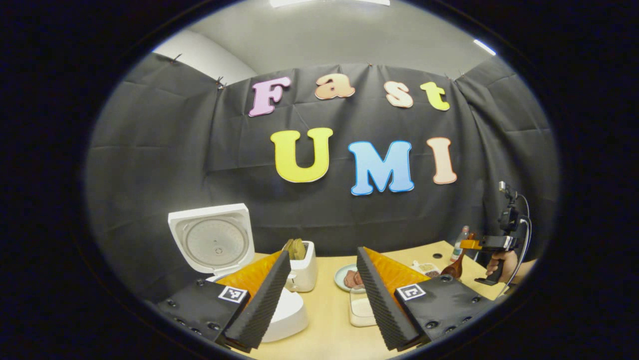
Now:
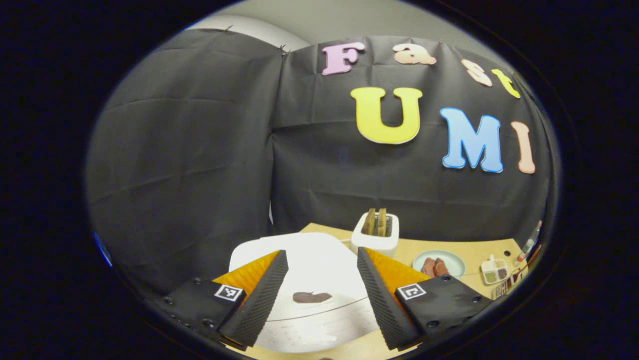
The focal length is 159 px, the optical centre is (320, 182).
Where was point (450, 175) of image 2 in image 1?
[361, 201]
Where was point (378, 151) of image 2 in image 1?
[296, 188]
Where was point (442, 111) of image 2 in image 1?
[350, 146]
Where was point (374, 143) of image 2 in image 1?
[291, 182]
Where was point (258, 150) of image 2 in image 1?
[197, 192]
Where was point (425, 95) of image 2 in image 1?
[336, 132]
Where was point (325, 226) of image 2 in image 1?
[262, 254]
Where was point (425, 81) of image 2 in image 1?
[339, 117]
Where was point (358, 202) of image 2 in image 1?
[285, 232]
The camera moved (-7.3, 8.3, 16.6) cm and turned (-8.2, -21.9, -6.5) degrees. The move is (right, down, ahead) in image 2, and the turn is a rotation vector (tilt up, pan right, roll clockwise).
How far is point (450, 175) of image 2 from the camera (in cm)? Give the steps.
Same point in image 1: (361, 201)
Lens distortion: too large to triangulate
Estimated depth ~ 53.6 cm
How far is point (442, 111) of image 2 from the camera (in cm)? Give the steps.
Same point in image 1: (350, 146)
Lens distortion: too large to triangulate
Estimated depth ~ 49.6 cm
